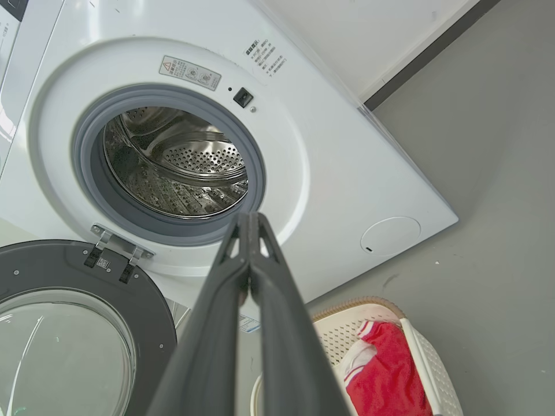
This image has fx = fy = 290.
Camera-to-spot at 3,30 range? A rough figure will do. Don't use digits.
Thirty-two centimetres
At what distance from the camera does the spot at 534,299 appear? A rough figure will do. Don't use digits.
Forty-six centimetres
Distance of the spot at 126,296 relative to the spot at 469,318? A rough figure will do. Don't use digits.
Sixty-two centimetres
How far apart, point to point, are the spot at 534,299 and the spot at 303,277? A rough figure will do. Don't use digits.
Thirty-nine centimetres
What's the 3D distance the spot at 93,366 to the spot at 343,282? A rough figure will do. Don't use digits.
Fifty-four centimetres
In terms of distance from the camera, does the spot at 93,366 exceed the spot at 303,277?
No
